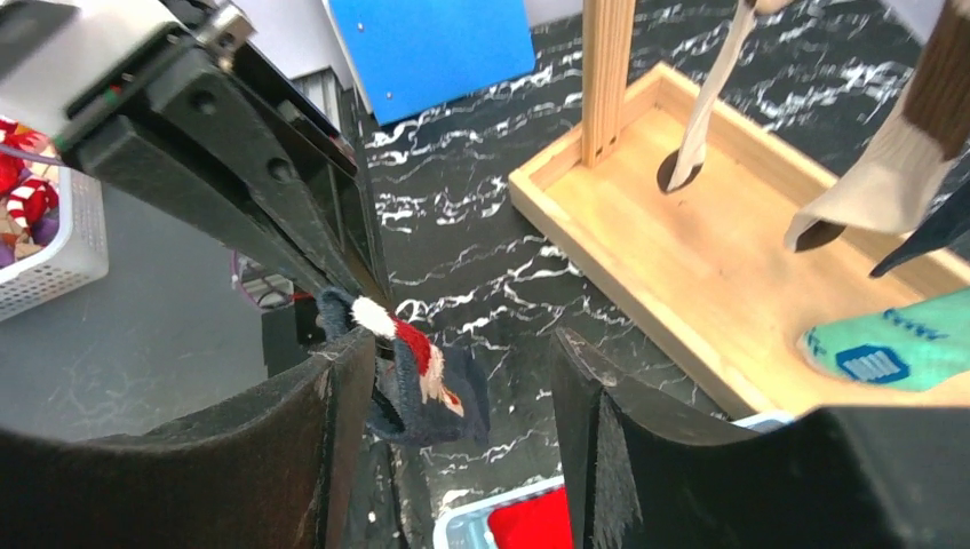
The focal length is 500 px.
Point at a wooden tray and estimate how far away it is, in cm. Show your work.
Location: (682, 254)
Edge pixels: (685, 371), (821, 167)
Apparent span = √((821 − 685)² + (371 − 167)²) = 245 px
Physical span ≈ 25.1 cm
Depth = focal length × physical span / apparent span = 500 × 25.1 / 245 = 51.2 cm
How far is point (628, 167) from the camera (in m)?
0.581
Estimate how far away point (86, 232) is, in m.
0.605
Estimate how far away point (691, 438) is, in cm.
6.3
